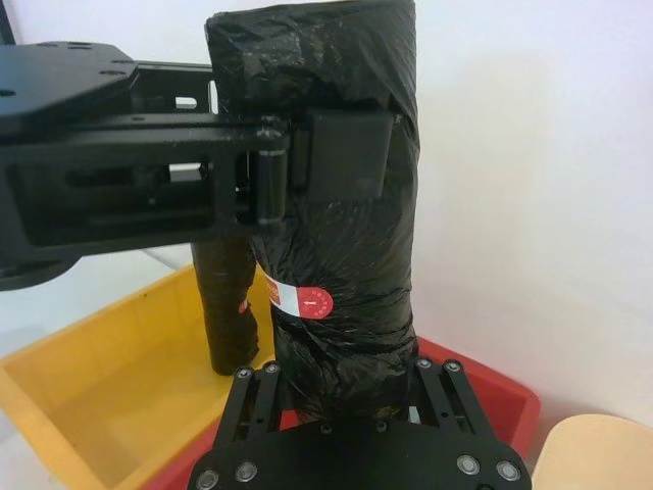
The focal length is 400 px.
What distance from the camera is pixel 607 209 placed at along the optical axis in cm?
24.5

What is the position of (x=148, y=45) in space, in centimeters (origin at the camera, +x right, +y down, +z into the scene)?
(-20.0, -22.2, 44.1)

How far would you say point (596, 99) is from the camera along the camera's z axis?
227mm

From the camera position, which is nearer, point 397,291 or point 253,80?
point 253,80

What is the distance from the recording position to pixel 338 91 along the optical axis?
7.4 centimetres

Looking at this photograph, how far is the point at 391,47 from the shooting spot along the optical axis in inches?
2.93

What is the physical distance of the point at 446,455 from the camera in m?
0.090

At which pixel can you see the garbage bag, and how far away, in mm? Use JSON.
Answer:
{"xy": [347, 255], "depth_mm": 97}

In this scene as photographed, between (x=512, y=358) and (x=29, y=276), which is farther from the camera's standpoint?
(x=512, y=358)

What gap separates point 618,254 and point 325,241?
24.3 centimetres

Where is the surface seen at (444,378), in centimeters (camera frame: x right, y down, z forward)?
(3.7, 4.3, 12.8)

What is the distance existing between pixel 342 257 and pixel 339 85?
4.0 cm

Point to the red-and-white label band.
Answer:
(301, 299)

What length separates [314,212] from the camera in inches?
3.43

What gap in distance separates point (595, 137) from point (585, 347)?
0.150 metres

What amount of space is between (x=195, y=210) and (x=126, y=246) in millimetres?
14

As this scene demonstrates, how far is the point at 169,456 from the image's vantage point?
0.806 feet

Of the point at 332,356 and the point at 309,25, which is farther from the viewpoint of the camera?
the point at 332,356

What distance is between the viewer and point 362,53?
0.072 m
